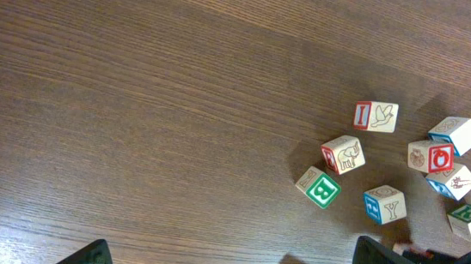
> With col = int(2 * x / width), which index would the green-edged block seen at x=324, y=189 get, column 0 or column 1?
column 1
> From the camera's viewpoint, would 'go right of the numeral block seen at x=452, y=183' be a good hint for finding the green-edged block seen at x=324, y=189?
no
